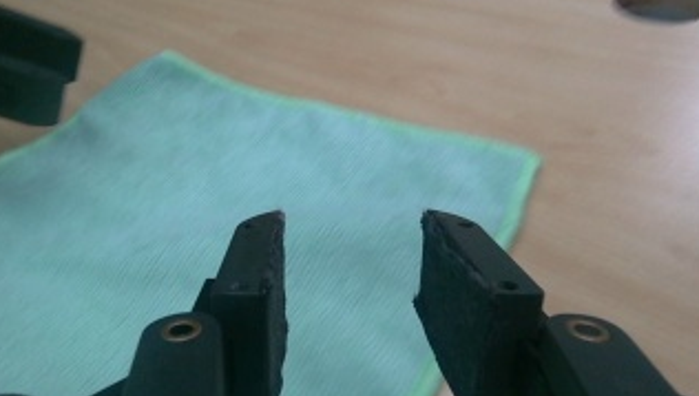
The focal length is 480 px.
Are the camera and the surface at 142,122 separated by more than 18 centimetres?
Yes
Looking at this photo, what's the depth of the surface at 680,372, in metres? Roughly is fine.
0.15 metres.
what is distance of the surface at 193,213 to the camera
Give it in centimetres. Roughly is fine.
Somewhere near 22 centimetres.
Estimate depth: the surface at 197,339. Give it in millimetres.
Its depth is about 65 millimetres.
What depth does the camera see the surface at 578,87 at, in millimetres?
I'd estimate 253 millimetres.
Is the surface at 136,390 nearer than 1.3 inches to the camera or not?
No
